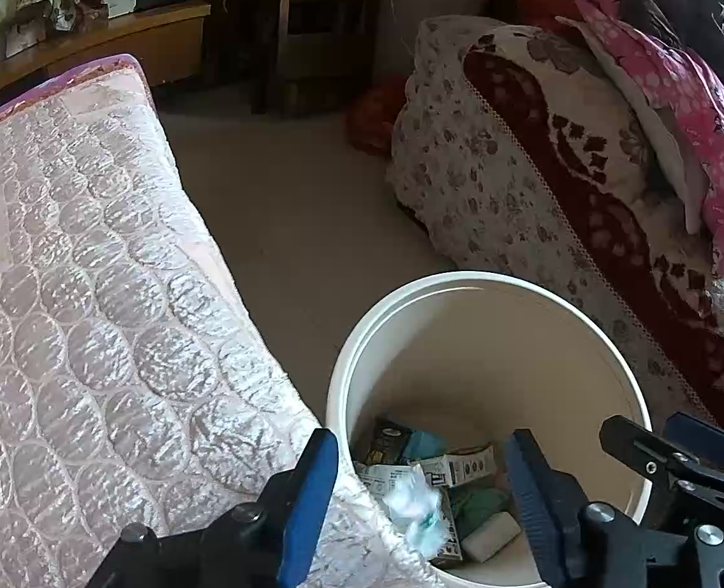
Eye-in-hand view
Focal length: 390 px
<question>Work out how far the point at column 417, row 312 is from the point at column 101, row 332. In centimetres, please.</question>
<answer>24 cm</answer>
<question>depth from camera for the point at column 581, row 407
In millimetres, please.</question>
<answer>320 mm</answer>
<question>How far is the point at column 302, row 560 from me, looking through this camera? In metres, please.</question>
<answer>0.07 m</answer>
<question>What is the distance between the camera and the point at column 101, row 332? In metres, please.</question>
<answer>0.15 m</answer>
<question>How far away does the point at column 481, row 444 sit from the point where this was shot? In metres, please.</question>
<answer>0.46 m</answer>
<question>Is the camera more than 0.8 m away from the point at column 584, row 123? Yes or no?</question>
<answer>no</answer>
